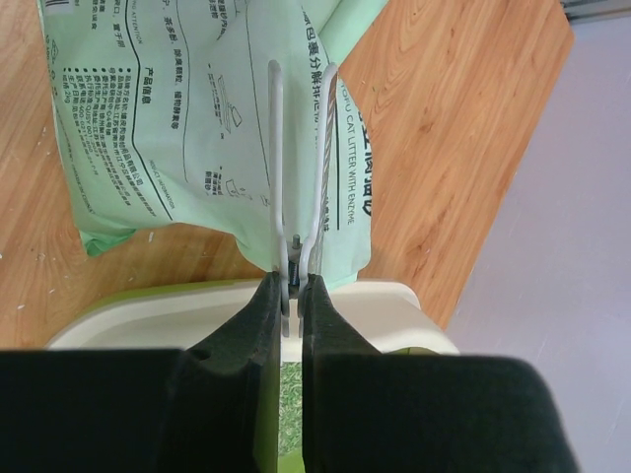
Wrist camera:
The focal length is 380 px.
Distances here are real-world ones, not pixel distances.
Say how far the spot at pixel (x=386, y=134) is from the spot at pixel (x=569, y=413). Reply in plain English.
Close to 41.4 centimeters.

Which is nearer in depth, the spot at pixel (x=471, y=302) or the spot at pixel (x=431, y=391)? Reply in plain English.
That would be the spot at pixel (x=431, y=391).

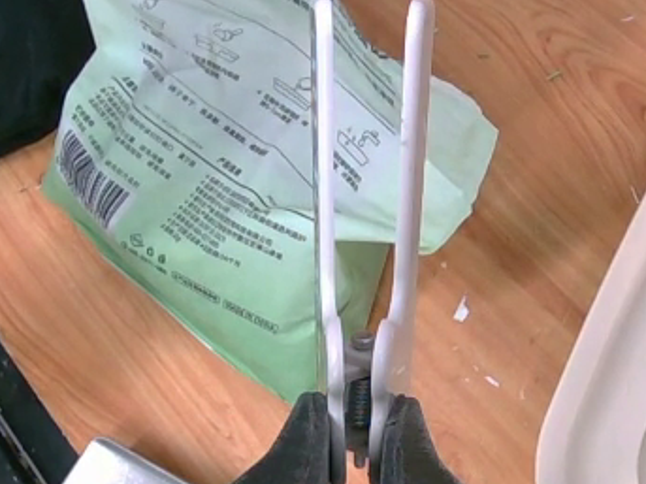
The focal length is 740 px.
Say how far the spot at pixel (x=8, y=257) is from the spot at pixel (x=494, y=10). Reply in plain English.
Close to 34.8 centimeters.

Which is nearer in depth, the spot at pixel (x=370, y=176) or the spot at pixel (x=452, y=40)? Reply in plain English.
That would be the spot at pixel (x=370, y=176).

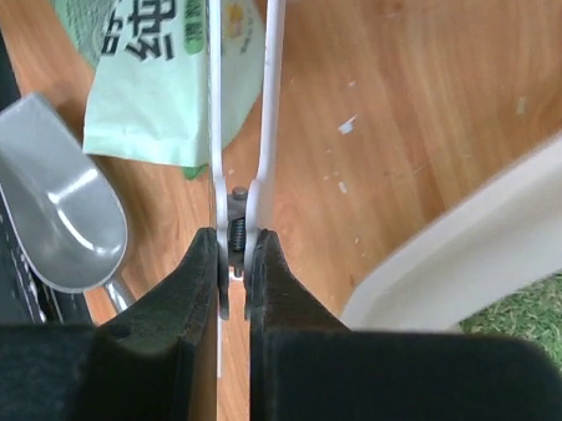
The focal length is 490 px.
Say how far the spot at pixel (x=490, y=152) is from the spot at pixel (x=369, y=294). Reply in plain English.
Close to 13.7 centimeters.

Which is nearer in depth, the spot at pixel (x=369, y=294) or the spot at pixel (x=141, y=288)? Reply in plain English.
That would be the spot at pixel (x=369, y=294).

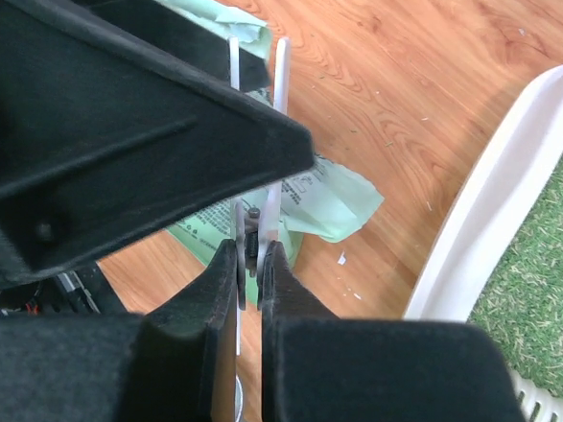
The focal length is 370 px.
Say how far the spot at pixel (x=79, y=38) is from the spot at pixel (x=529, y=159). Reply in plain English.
Close to 30.4 centimeters.

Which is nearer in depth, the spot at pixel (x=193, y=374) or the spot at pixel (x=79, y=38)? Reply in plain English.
That would be the spot at pixel (x=193, y=374).

